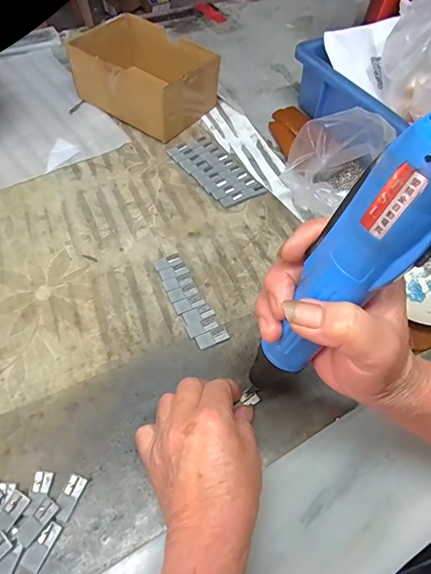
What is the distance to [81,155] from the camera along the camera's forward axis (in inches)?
18.96

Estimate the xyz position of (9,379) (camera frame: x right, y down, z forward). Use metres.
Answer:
(-0.174, 0.078, 0.325)

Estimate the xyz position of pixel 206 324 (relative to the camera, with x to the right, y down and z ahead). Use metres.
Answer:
(-0.009, 0.034, 0.355)

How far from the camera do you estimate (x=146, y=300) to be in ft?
1.217

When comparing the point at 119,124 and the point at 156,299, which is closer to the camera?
the point at 156,299

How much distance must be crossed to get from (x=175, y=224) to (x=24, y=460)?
26.2cm

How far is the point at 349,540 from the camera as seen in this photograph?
0.261 m

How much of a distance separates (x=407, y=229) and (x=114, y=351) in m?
0.265

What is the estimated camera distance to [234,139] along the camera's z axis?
516mm

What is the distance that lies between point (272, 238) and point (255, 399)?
0.596 ft

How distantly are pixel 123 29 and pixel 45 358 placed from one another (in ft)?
1.525

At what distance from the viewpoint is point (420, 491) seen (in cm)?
27.6

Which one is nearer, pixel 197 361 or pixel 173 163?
pixel 197 361

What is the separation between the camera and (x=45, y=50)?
1.979 ft

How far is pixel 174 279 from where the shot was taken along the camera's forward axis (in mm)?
381

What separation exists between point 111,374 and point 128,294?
0.268 feet

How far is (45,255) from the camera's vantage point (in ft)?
1.304

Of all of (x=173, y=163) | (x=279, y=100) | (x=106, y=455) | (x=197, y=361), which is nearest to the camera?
(x=106, y=455)

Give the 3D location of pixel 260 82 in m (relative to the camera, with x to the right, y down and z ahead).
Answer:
(0.069, -0.318, 0.600)

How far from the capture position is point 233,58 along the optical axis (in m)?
0.635

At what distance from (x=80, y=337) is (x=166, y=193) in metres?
0.200

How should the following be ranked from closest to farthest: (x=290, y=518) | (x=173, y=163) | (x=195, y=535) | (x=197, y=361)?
1. (x=195, y=535)
2. (x=290, y=518)
3. (x=197, y=361)
4. (x=173, y=163)
